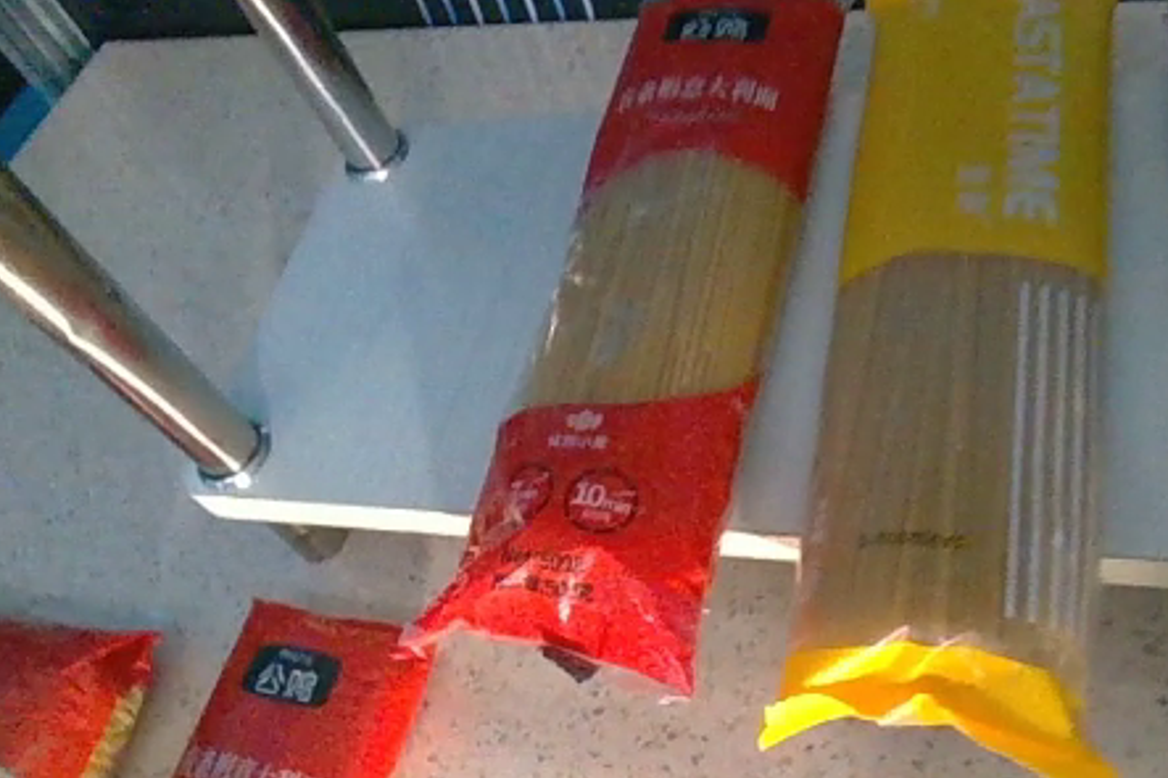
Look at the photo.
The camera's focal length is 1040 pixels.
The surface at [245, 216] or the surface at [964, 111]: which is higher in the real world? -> the surface at [964, 111]
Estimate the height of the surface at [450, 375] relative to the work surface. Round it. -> 0.06 m
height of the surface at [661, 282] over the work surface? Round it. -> 0.10 m
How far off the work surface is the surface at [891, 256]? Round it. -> 0.09 m
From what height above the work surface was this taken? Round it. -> 0.33 m
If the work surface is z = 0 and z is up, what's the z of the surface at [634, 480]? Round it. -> 0.10 m
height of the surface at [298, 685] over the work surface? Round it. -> 0.03 m
